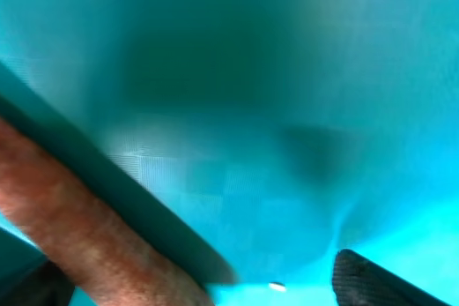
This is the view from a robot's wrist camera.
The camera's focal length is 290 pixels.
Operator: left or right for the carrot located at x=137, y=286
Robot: left
